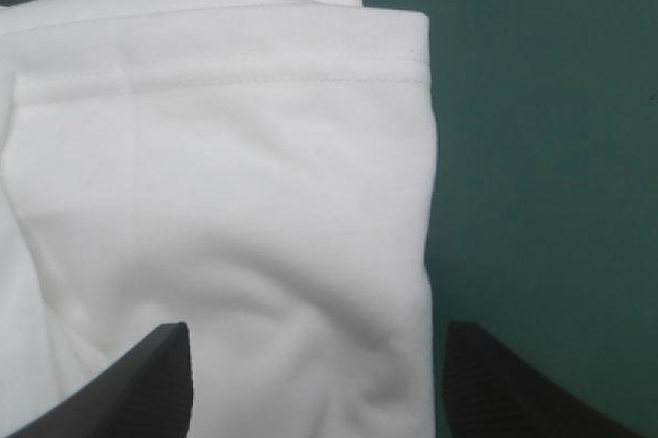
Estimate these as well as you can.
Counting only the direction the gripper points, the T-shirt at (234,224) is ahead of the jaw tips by 7.0 centimetres.
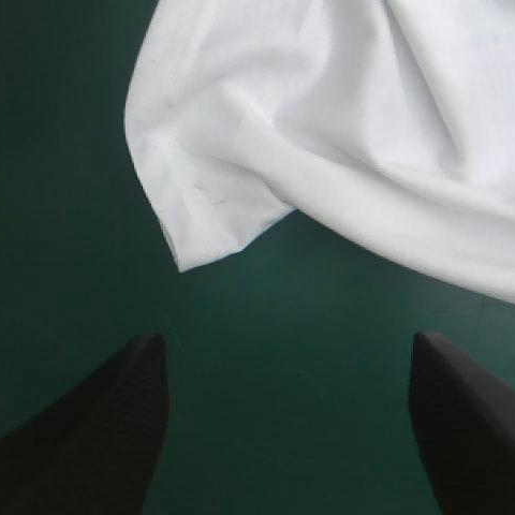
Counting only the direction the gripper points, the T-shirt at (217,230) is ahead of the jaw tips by 11.2 centimetres.
